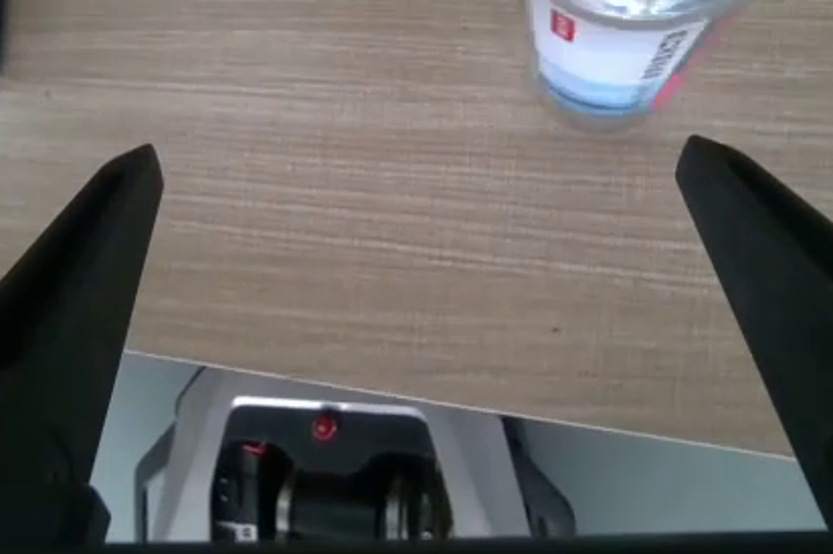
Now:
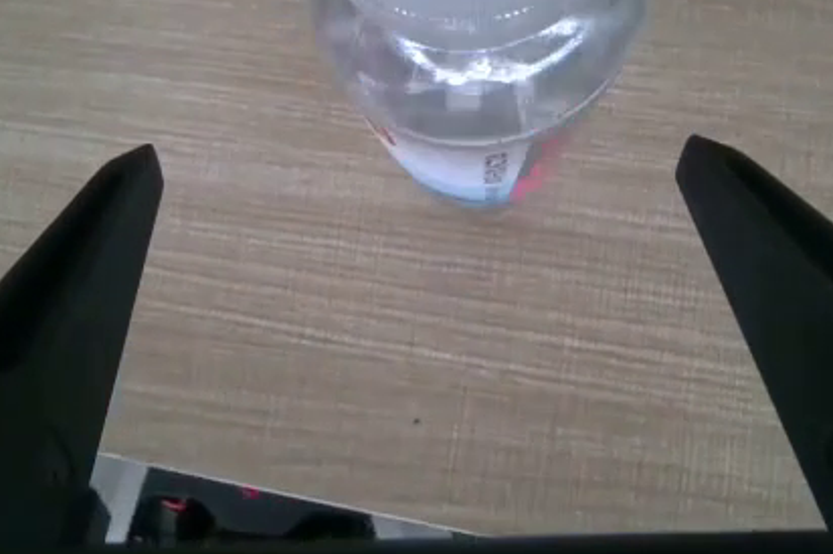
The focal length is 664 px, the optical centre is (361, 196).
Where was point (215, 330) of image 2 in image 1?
[360, 257]
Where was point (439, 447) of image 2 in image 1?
[579, 353]
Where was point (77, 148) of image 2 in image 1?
[221, 101]
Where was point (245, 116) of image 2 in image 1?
[374, 59]
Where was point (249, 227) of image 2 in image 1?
[385, 161]
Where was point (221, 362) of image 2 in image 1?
[368, 286]
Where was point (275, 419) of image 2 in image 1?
[422, 335]
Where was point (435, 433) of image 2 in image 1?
[574, 340]
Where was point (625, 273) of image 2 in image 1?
hidden
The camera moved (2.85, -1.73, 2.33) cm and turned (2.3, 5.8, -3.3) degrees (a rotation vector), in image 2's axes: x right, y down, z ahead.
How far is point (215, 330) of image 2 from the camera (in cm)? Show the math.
Match in image 1: (360, 257)
Lens distortion: small
Without the rotation = (360, 257) rotated by (-2.3, -5.8, 3.3) degrees = (288, 282)
Parallax in x = 288 - 215 = 73 px
Pixels from centre = 288 - 361 = -73 px
Depth = (focal length · move right - pixels from centre · move ahead) / parallax = (664 · 2.85 - (-73) · 2.33) / 73 = (1892.4 - (-170.09)) / 73 = 2062.49 / 73 = 28.3 cm
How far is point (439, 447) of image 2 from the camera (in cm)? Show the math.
Match in image 1: (579, 353)
Lens distortion: small
Without the rotation = (579, 353) rotated by (-2.3, -5.8, 3.3) degrees = (499, 387)
Parallax in x = 499 - 439 = 60 px
Pixels from centre = 499 - 361 = 138 px
Depth = (focal length · move right - pixels from centre · move ahead) / parallax = (664 · 2.85 - 138 · 2.33) / 60 = (1892.4 - 321.54) / 60 = 1570.86 / 60 = 26.2 cm
